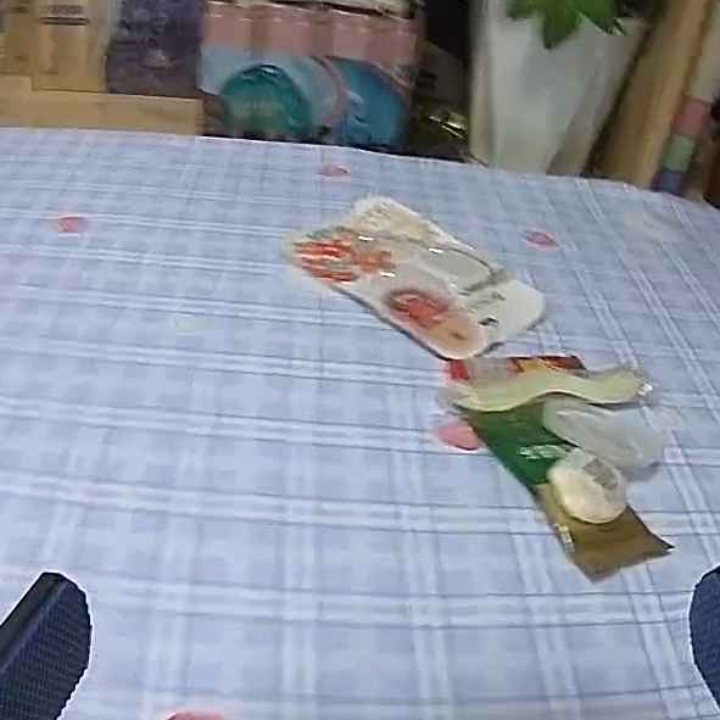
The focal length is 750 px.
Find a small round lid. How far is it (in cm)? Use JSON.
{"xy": [574, 487], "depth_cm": 32.4}
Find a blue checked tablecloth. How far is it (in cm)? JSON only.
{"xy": [23, 402], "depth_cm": 34.8}
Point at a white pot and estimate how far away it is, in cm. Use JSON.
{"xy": [547, 94], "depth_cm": 67.1}
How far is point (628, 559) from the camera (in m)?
0.332
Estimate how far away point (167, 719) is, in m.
0.237
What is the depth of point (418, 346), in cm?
44.0
